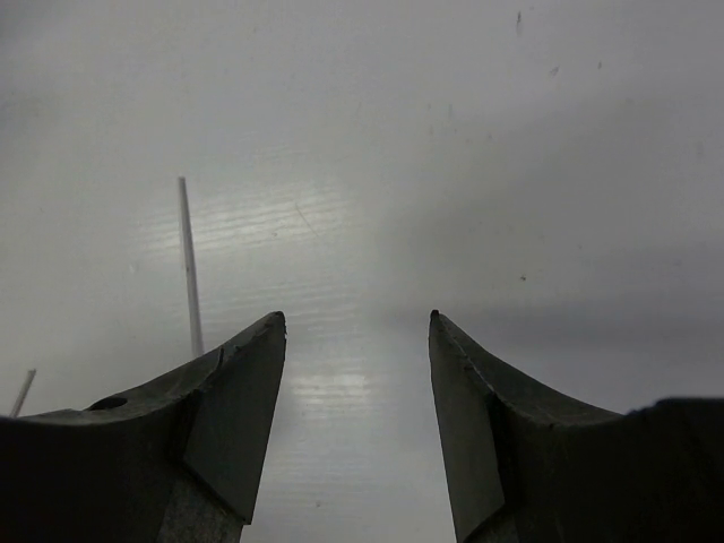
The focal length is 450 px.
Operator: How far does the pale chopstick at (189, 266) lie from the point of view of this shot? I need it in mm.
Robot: Approximately 247mm.
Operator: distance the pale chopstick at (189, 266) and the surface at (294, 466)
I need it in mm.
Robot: Approximately 125mm.
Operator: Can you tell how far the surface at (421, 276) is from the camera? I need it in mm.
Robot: Approximately 224mm.
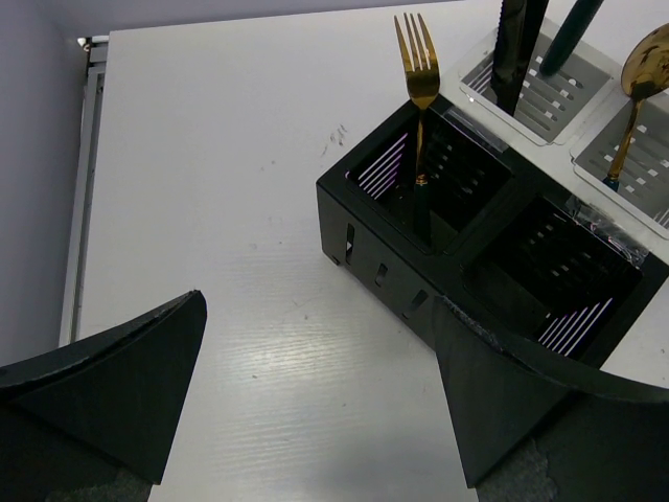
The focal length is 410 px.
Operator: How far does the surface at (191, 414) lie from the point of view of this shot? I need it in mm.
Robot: Approximately 334mm.
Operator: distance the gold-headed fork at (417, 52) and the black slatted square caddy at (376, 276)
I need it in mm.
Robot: Approximately 152mm.
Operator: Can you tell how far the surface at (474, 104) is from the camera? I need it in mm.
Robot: Approximately 272mm.
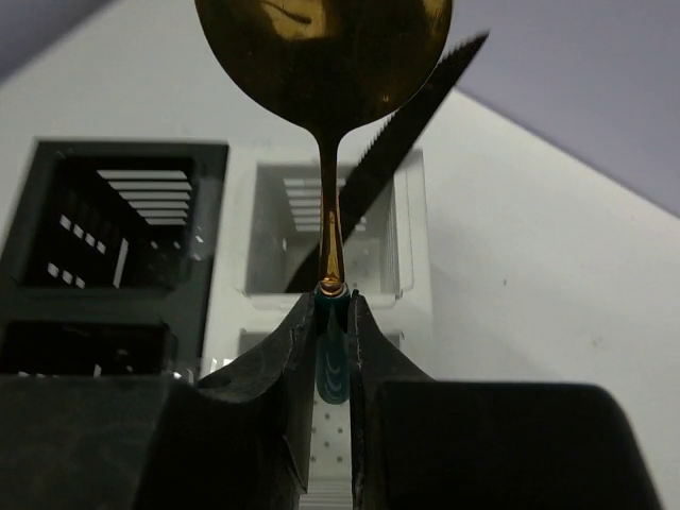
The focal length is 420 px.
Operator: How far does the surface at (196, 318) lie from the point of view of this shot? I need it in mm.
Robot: Approximately 193mm.
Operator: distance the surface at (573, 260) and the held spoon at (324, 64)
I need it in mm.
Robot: Approximately 309mm.
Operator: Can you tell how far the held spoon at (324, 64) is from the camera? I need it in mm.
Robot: Approximately 111mm.
